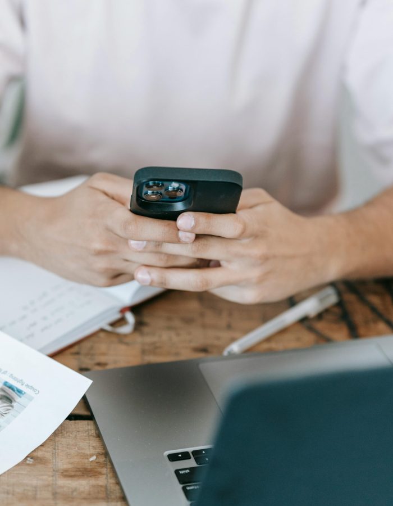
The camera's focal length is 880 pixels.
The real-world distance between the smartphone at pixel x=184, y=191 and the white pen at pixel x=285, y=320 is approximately 18.6 cm.
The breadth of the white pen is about 1.2 cm.
